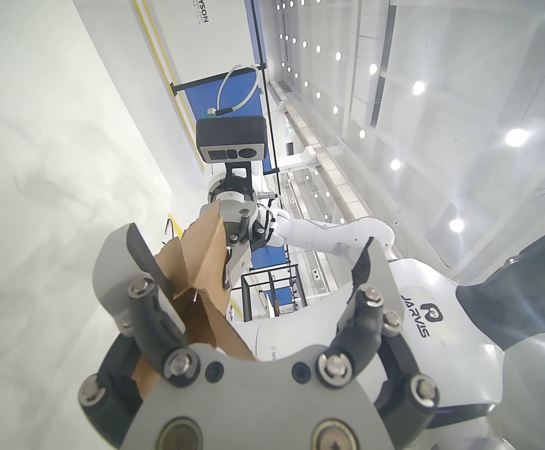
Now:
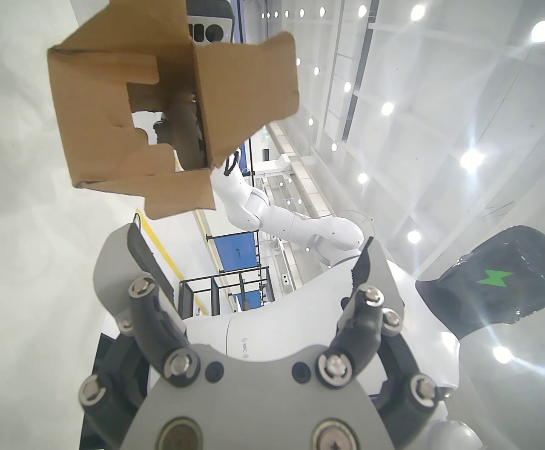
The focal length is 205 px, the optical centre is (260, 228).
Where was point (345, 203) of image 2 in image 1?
[377, 193]
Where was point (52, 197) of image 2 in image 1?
[90, 224]
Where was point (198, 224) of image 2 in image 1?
hidden
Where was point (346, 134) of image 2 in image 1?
[375, 118]
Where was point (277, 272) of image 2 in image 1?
[307, 268]
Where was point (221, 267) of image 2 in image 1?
[251, 265]
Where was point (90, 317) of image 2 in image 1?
hidden
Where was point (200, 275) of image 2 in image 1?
hidden
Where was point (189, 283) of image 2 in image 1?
hidden
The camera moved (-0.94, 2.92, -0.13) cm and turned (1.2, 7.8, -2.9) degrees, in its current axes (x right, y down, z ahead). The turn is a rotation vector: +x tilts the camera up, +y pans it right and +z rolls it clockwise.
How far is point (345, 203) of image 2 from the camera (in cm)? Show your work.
Same point in image 1: (377, 193)
Lens distortion: small
With the camera's turn undone = (377, 193) rotated by (-1.2, -7.8, 2.9) degrees = (344, 204)
Disparity in x = 344 - 345 = -1 px, too small to triangulate
Depth ≈ 540.9 cm
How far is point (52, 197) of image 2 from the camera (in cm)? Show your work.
Same point in image 1: (90, 224)
Lens distortion: too large to triangulate
Depth ≈ 27.5 cm
